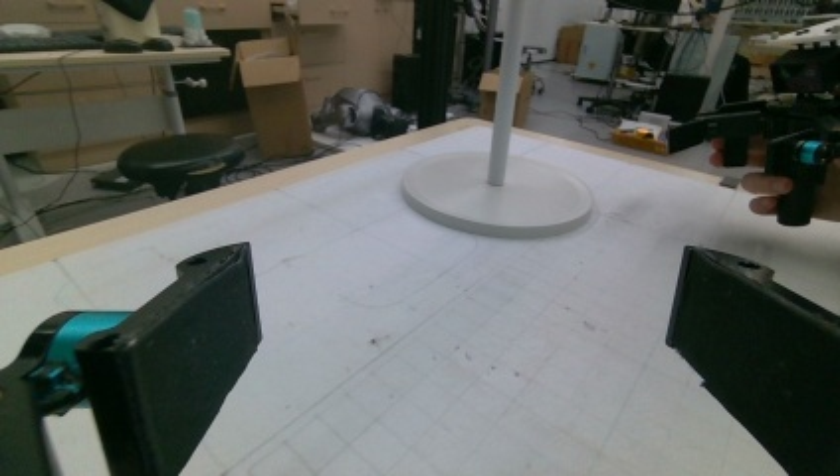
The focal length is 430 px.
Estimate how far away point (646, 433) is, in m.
0.222
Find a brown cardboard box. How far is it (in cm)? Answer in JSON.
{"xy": [266, 58], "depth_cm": 199.3}
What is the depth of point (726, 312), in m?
0.077
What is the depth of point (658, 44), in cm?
376.8
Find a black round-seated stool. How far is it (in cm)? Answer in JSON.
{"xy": [171, 161], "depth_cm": 106.8}
